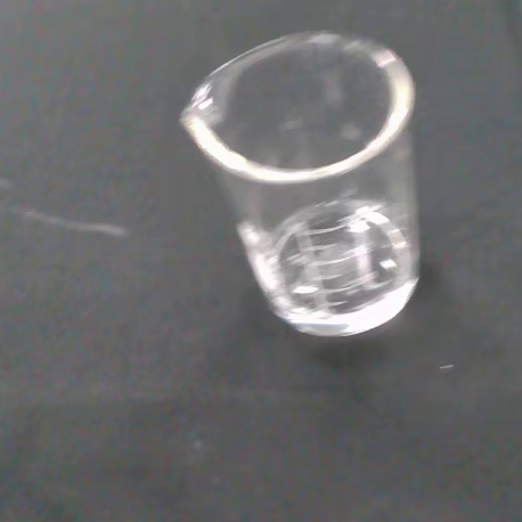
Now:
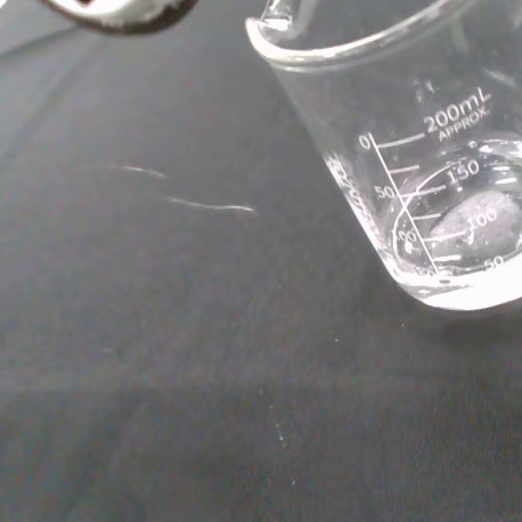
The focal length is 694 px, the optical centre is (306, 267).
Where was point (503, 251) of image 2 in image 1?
[372, 296]
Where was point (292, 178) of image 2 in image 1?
[161, 204]
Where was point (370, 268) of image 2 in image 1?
[250, 295]
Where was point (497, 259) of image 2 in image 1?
[364, 304]
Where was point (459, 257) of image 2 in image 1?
[340, 303]
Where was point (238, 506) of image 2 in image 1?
[168, 504]
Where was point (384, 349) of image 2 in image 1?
[276, 367]
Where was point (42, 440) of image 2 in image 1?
out of view
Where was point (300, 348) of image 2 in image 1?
[200, 366]
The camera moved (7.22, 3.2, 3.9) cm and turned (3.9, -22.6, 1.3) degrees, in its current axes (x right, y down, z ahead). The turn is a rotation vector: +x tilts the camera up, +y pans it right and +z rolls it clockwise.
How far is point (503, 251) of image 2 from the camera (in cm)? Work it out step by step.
Same point in image 1: (372, 296)
Lens distortion: small
Without the rotation = (372, 296) rotated by (-3.9, 22.6, -1.3) degrees = (678, 346)
Parallax in x = 678 − 503 = 175 px
Pixels from centre = 678 − 306 = 372 px
Depth = (focal length × move right − pixels from centre × move ahead) ÷ parallax = (694 × 7.22 − 372 × 3.9) ÷ 175 = (5010.68 − 1450.8) ÷ 175 = 3559.88 ÷ 175 = 20.3 cm
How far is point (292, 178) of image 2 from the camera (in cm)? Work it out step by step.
Same point in image 1: (161, 204)
Lens distortion: small
Without the rotation = (161, 204) rotated by (-3.9, 22.6, -1.3) degrees = (438, 252)
Parallax in x = 438 − 292 = 146 px
Pixels from centre = 438 − 306 = 132 px
Depth = (focal length × move right − pixels from centre × move ahead) ÷ parallax = (694 × 7.22 − 132 × 3.9) ÷ 146 = (5010.68 − 514.8) ÷ 146 = 4495.88 ÷ 146 = 30.8 cm
